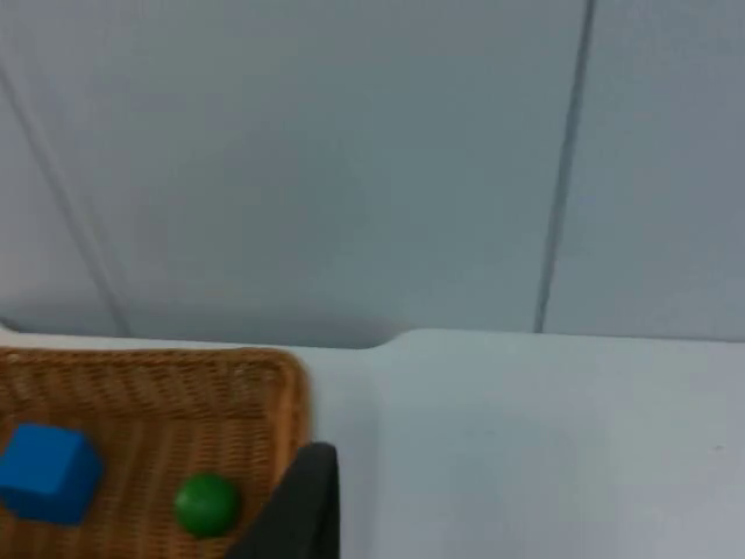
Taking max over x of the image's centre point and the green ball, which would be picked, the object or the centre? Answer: the centre
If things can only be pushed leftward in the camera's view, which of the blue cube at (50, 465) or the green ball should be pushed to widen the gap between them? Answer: the blue cube
